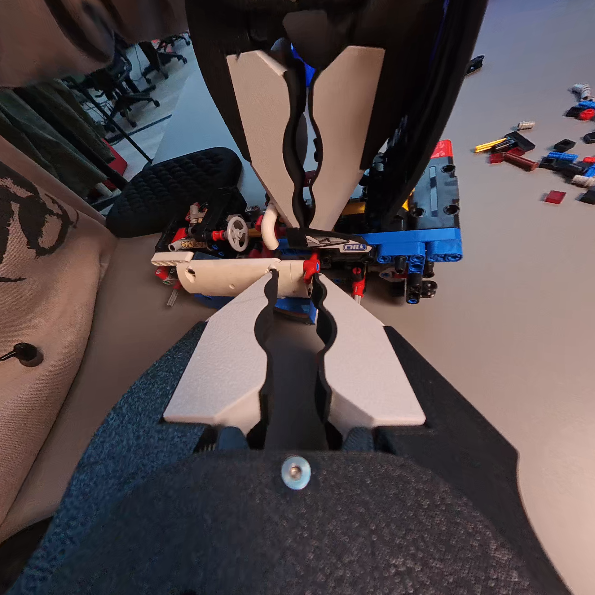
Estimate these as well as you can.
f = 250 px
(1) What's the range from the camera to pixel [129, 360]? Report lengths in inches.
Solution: It's 8.4 inches away.
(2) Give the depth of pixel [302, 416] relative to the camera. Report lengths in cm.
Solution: Somewhere near 14.8 centimeters.
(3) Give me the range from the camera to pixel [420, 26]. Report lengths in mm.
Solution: Its depth is about 81 millimeters.
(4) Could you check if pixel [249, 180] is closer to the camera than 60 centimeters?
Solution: Yes
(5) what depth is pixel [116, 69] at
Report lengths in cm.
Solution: Pixel [116, 69] sits about 275.0 centimeters away.
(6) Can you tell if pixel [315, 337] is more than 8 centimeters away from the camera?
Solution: Yes
